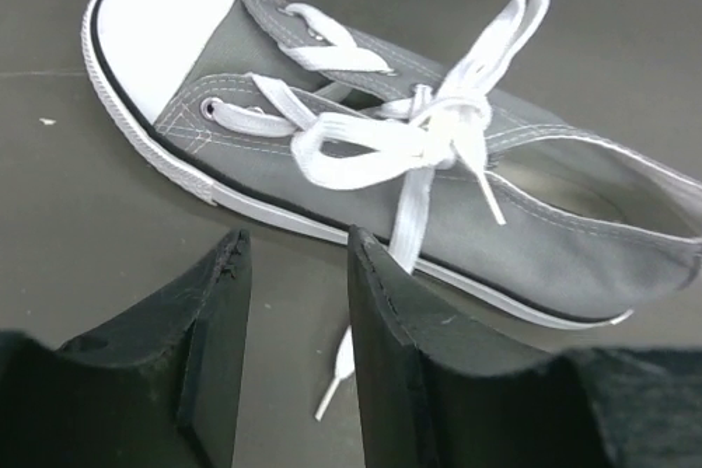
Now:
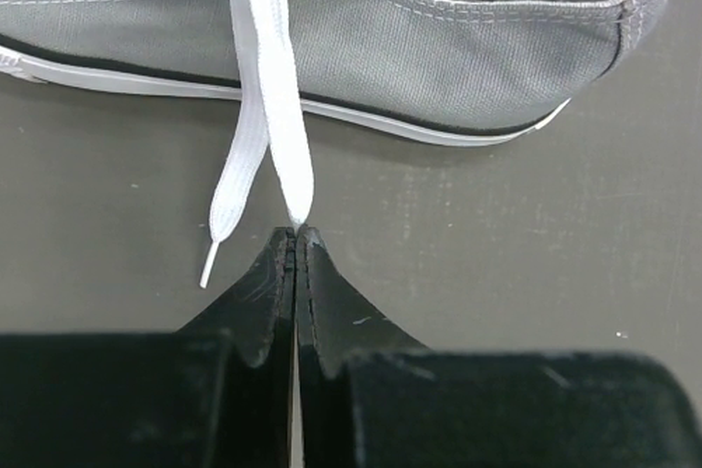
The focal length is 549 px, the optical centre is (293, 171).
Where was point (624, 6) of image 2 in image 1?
out of view
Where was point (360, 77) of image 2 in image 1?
[483, 255]
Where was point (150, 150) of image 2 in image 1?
[285, 277]
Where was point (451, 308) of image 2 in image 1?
out of view
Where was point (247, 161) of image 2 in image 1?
hidden
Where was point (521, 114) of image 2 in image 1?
[606, 309]
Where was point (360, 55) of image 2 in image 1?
[485, 238]
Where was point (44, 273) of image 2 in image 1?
hidden
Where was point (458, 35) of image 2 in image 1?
[565, 239]
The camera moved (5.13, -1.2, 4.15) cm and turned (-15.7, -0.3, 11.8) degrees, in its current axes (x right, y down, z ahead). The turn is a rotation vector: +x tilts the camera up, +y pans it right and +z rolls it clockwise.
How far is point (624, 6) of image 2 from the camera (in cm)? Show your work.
Match in image 1: out of view, so can't triangulate
Estimated depth ≈ 12.2 cm
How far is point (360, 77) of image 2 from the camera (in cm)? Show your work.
Match in image 1: (483, 255)
Lens distortion: small
Without the rotation = (483, 255) rotated by (15.7, 0.3, -11.8) degrees = (485, 63)
Disparity in x = 485 - 360 = 125 px
Pixels from centre = 485 - 293 = 192 px
Depth = (focal length * move right - pixels from centre * move ahead) / disparity = (549 * 5.13 - 192 * 4.15) / 125 = (2816.37 - 796.8) / 125 = 2019.57 / 125 = 16.2 cm
